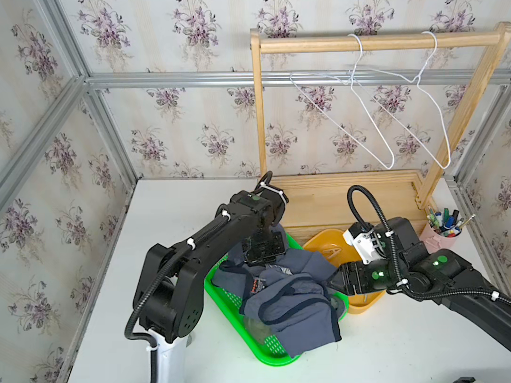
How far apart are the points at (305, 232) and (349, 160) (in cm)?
36.1
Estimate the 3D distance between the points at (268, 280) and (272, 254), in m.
0.073
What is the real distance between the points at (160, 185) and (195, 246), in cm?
78.3
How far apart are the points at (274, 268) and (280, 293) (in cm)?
7.4
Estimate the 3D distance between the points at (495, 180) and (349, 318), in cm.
64.7
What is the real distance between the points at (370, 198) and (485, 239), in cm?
73.0
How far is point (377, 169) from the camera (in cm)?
126.3
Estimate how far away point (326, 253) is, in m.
1.026
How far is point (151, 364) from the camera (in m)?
0.567
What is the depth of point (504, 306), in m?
0.486
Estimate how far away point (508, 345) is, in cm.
48.4
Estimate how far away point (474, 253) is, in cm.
104.5
